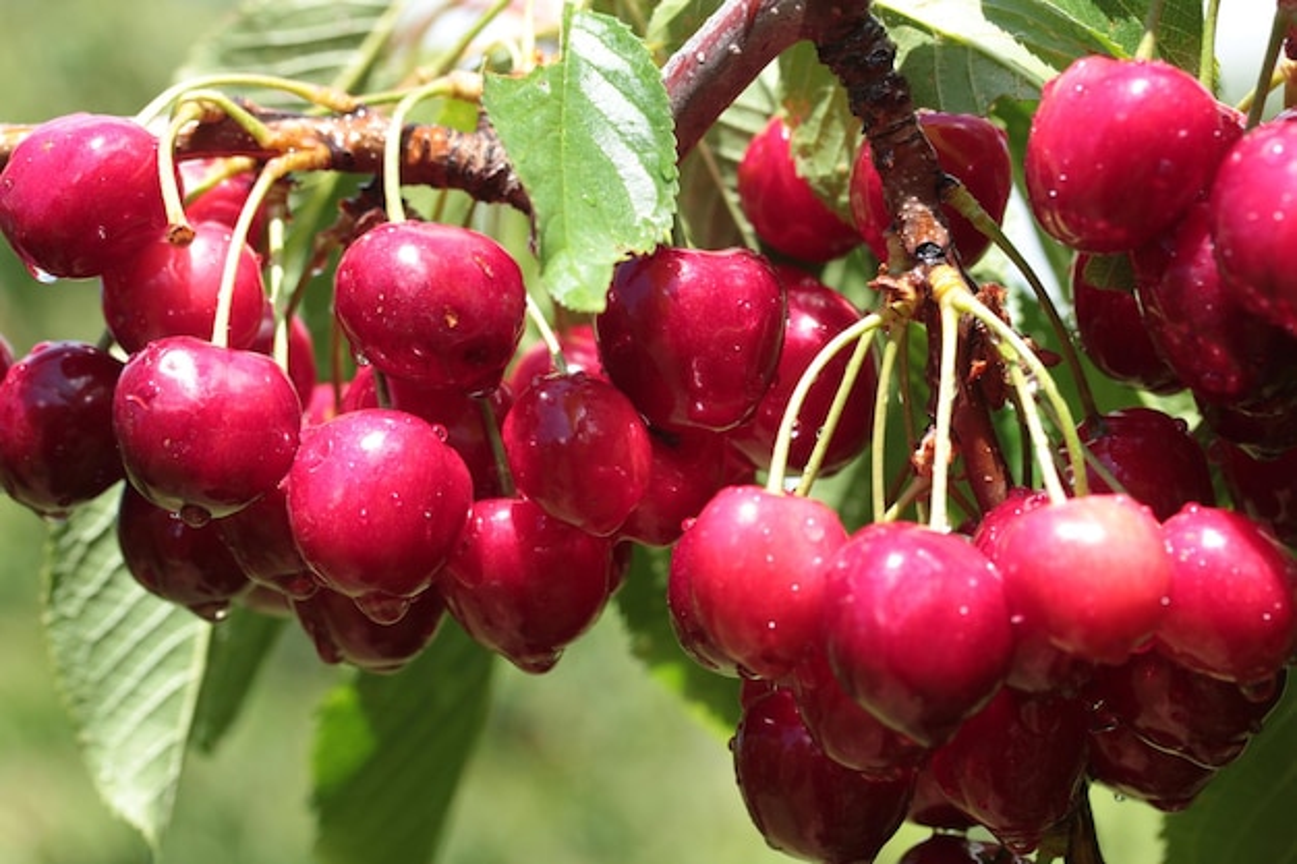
Q1. Can you tell me whether the bright red cherry near <916, 626> or the cherry stem near <1034, 282> is closer to the camera?
A1. bright red cherry

Q2. Before the grasp: does the bright red cherry near <916, 626> fit within a 2 inches grip aperture?
A2. Yes.

